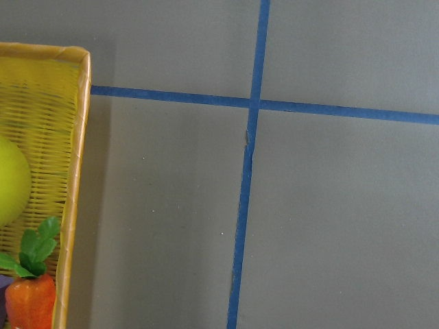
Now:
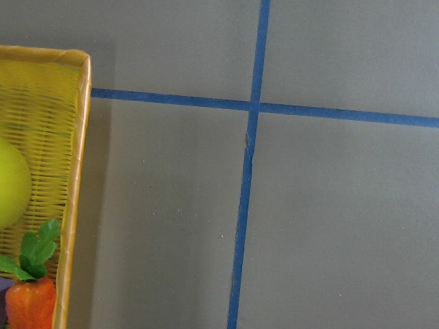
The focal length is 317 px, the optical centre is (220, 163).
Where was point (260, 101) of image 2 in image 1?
[261, 98]
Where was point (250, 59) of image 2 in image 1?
[250, 56]
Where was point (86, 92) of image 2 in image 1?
[86, 89]
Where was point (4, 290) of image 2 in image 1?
[4, 288]
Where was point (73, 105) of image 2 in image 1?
[72, 103]
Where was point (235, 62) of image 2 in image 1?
[235, 59]
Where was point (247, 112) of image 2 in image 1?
[247, 109]
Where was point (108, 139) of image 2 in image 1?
[108, 136]
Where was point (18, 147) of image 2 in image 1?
[17, 145]
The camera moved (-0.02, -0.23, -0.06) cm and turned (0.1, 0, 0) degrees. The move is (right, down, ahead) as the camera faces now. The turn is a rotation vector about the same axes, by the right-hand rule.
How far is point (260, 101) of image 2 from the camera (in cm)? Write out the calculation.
Same point in image 1: (261, 98)
Lens distortion: small
Without the rotation = (261, 98) rotated by (-0.1, 0, 0) degrees = (261, 99)
Parallax in y = 99 - 101 = -2 px, too small to triangulate
Depth by eye ≈ 34.1 cm
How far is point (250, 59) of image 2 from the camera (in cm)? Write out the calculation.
Same point in image 1: (250, 56)
Lens distortion: small
Without the rotation = (250, 56) rotated by (-0.1, 0, 0) degrees = (250, 57)
Parallax in y = 57 - 59 = -2 px, too small to triangulate
Depth by eye ≈ 34.2 cm
